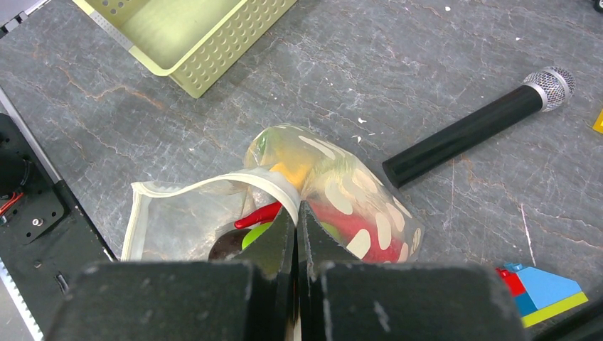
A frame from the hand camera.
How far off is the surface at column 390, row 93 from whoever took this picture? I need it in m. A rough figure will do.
0.40 m.
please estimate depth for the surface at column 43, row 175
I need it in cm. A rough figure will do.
41 cm.
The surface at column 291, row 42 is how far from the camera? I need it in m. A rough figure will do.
0.43 m.
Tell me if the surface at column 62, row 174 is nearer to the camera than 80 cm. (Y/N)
Y.
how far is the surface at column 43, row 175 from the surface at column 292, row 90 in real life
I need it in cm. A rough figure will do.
36 cm.
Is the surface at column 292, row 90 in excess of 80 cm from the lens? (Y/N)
N.
